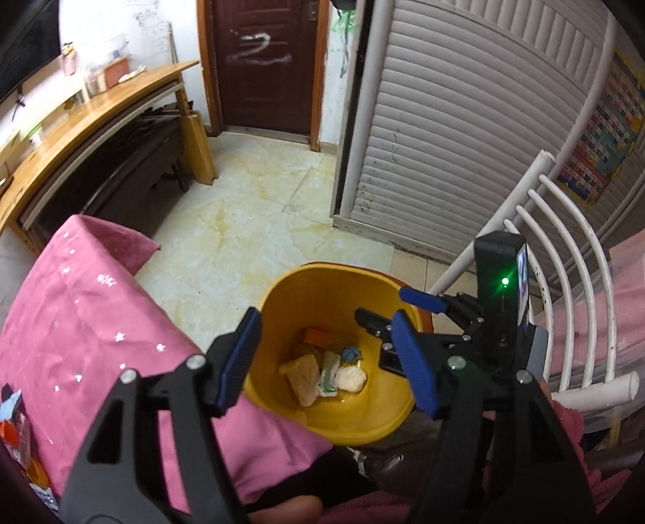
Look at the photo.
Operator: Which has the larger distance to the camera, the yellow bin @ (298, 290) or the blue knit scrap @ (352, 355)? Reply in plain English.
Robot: Seen from the camera, of the yellow bin @ (298, 290) and the blue knit scrap @ (352, 355) the further one is the blue knit scrap.
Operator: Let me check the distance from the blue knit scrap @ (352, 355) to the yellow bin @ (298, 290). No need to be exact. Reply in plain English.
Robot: The estimated distance from the yellow bin @ (298, 290) to the blue knit scrap @ (352, 355) is 198 mm.
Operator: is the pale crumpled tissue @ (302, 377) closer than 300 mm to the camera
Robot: No
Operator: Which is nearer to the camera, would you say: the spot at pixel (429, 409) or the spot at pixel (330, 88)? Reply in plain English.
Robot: Of the spot at pixel (429, 409) and the spot at pixel (330, 88), the one in front from the camera's view is the spot at pixel (429, 409).
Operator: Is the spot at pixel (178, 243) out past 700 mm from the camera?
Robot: Yes
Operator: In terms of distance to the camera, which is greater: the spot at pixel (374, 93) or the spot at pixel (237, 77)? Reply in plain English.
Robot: Of the spot at pixel (374, 93) and the spot at pixel (237, 77), the camera is farther from the spot at pixel (237, 77).
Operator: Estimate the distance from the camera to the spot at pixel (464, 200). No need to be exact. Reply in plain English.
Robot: The depth at the spot at pixel (464, 200) is 830 mm.
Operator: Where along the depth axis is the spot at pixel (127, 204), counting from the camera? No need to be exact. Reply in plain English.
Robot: The spot at pixel (127, 204) lies at roughly 807 mm from the camera.
